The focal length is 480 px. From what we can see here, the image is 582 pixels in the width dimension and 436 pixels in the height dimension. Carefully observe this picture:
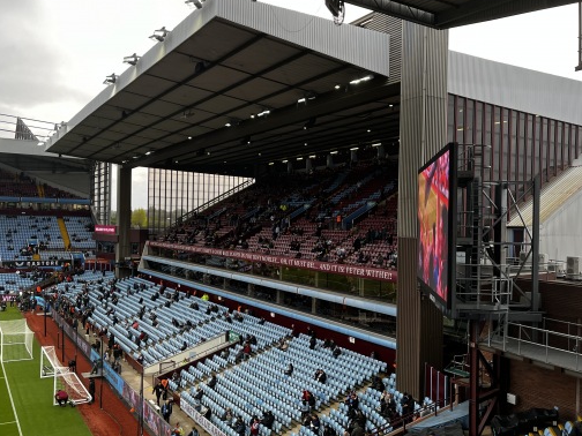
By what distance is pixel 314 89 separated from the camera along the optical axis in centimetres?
2377

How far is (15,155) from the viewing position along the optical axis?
7076 cm

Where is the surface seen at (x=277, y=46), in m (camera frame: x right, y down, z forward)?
(-0.51, -6.70, 18.78)

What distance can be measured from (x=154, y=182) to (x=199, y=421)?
4508 cm

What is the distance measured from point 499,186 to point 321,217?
2096cm

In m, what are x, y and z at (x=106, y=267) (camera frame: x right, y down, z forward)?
(-23.94, 6.40, 62.88)

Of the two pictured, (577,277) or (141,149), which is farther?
(141,149)

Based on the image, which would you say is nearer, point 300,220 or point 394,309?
point 394,309

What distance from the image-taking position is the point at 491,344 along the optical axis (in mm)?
12820

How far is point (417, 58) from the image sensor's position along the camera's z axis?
744 inches

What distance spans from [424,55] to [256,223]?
24246 millimetres

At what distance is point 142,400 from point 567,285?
1623 cm

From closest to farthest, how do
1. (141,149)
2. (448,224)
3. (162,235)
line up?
1. (448,224)
2. (141,149)
3. (162,235)

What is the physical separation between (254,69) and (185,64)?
122 inches

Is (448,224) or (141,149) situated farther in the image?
(141,149)

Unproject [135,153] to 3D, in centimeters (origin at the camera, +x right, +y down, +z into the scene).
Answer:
(-1574, -650, 4910)

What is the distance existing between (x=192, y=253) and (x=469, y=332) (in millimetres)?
32732

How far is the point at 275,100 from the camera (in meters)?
26.4

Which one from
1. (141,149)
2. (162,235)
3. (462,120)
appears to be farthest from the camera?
(162,235)

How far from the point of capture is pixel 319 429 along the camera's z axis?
17337 mm

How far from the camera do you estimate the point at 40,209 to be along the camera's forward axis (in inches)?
2840

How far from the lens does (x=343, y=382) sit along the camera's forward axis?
2065cm

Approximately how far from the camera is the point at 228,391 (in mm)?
22327
